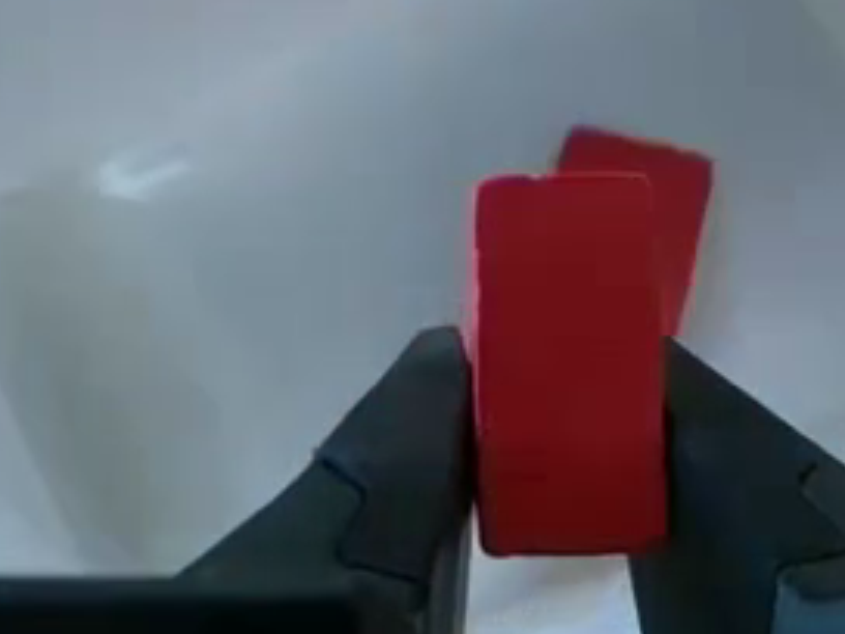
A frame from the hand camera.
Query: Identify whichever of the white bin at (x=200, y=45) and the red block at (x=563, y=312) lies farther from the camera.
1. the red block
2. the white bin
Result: 2
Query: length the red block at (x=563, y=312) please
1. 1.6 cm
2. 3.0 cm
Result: 2
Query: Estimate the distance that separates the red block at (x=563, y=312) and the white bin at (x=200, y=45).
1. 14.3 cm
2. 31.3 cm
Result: 1
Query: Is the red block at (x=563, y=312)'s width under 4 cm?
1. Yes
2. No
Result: 1
